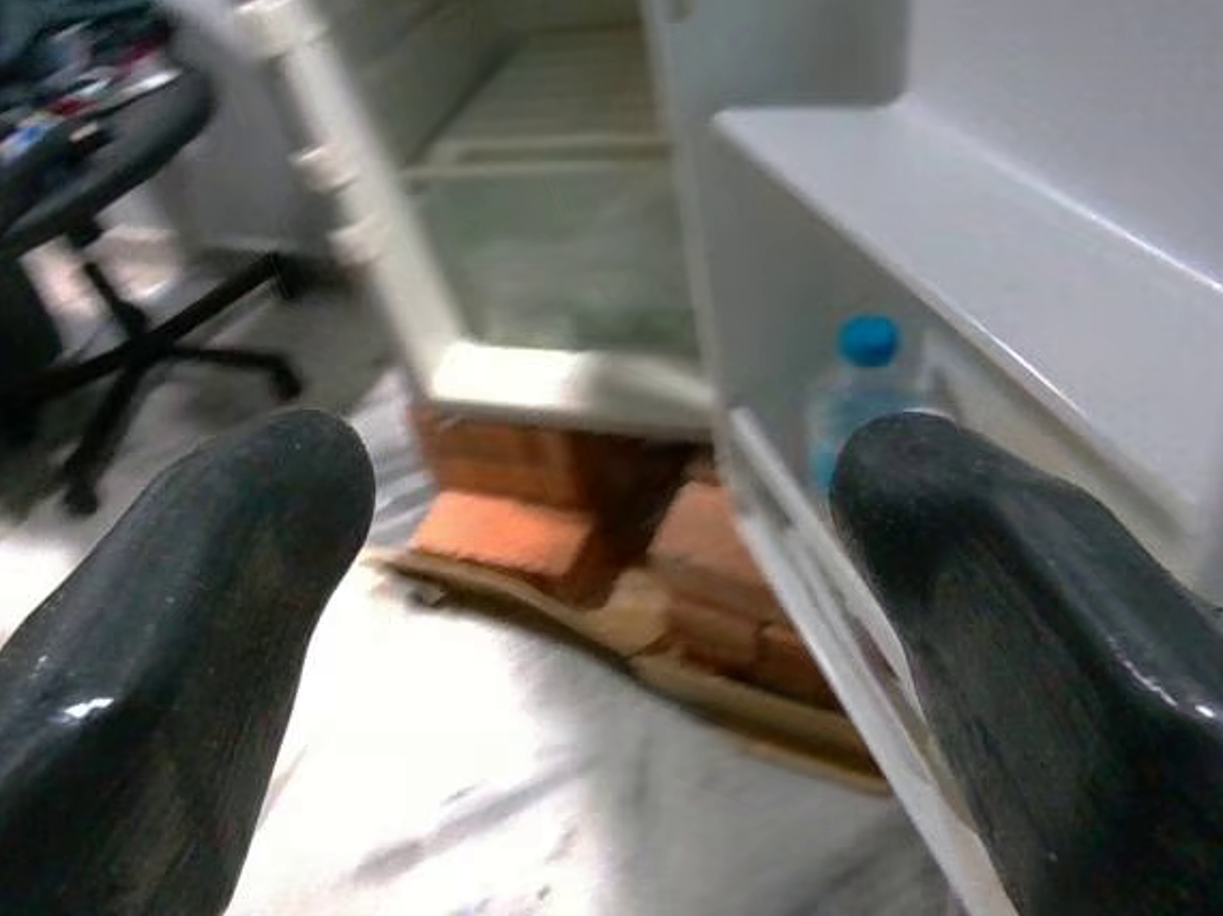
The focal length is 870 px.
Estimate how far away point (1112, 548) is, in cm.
6.6
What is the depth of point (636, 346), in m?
0.922
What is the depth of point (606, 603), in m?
1.000
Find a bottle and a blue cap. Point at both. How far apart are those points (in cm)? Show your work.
Bottle: pixel (865, 389), depth ≈ 52.8 cm
Blue cap: pixel (870, 337), depth ≈ 51.0 cm
Difference across the image ≈ 3.0 cm
Depth difference = 52.8 - 51.0 = 1.8 cm
Straight-line distance = √(difference across the image² + depth difference²) = √(3.0² + 1.8²) = 3.5 cm
